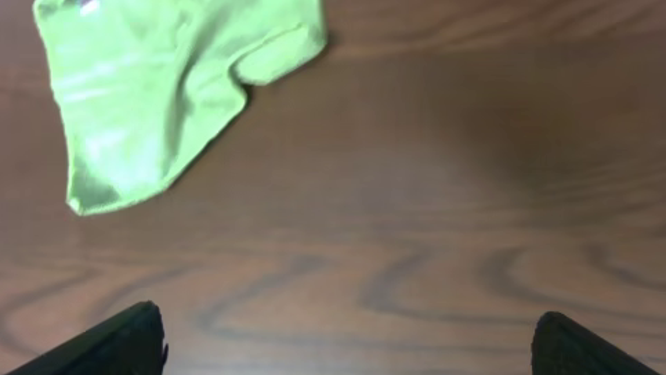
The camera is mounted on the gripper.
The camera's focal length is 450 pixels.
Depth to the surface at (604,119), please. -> I'd estimate 35.9 centimeters.
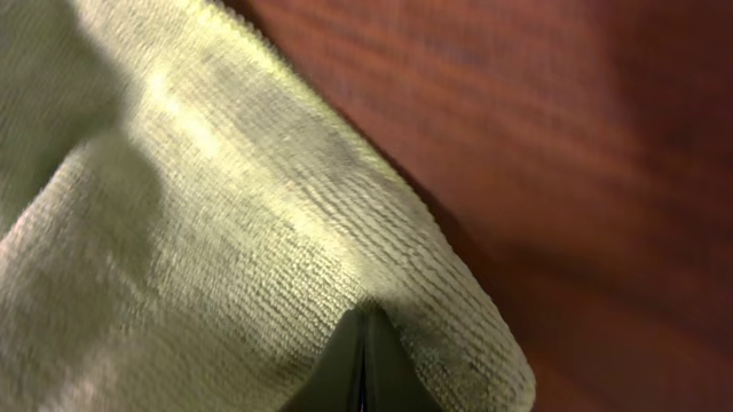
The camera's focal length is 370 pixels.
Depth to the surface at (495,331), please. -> I'd estimate 9.0 centimeters.
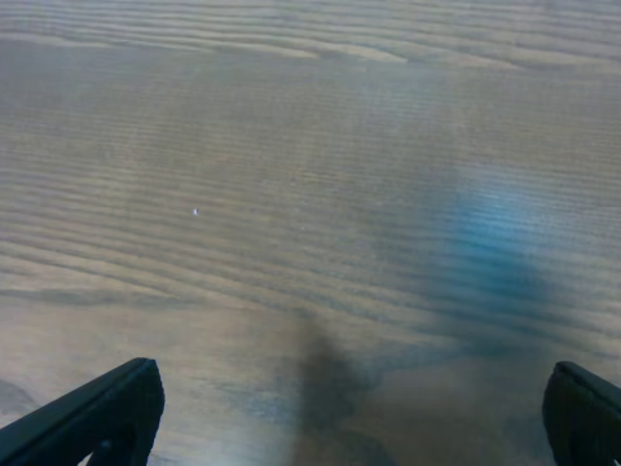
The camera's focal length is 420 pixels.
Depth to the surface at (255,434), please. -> I'd estimate 17.5 centimeters.
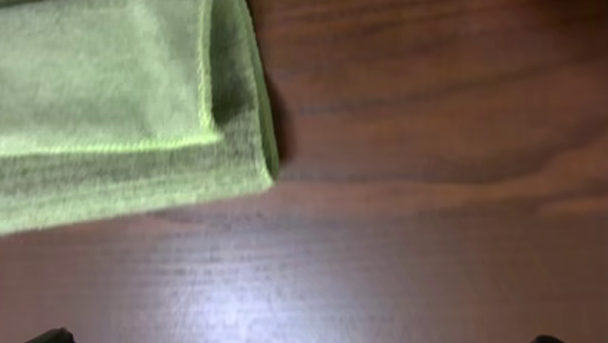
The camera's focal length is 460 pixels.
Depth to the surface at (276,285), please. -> I'd estimate 20.6 centimeters.
